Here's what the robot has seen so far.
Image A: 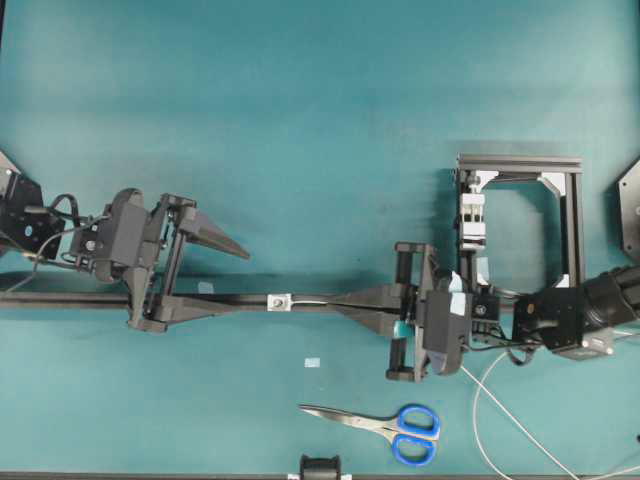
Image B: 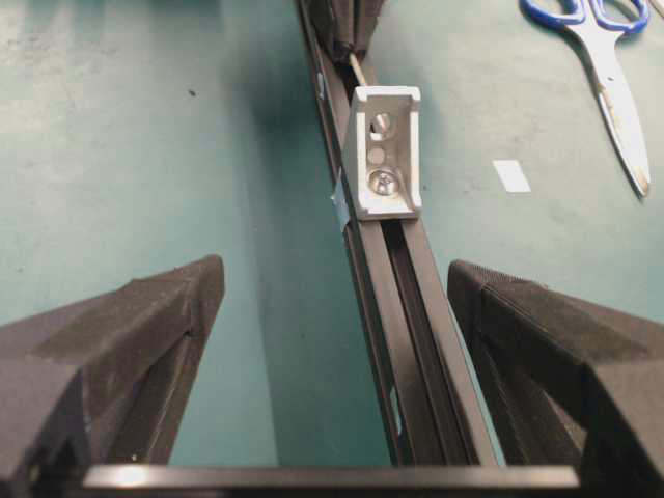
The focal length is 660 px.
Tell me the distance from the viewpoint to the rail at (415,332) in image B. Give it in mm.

173

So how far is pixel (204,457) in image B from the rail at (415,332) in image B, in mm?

66

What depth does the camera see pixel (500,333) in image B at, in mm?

132

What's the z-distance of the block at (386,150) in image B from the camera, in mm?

200

